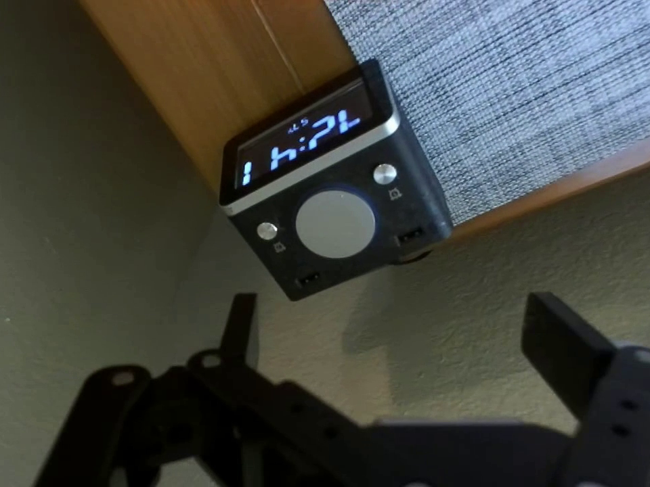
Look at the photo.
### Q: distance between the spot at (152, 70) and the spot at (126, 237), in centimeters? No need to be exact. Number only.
37

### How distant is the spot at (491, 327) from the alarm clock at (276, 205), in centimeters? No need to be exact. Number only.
20

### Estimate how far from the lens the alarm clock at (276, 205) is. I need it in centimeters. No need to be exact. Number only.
25

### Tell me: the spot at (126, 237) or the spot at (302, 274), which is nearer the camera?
spot at (302, 274)

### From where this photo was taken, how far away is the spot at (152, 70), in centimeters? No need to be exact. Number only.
27

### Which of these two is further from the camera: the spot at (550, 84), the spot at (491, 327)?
spot at (491, 327)

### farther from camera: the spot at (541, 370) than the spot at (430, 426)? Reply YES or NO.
YES

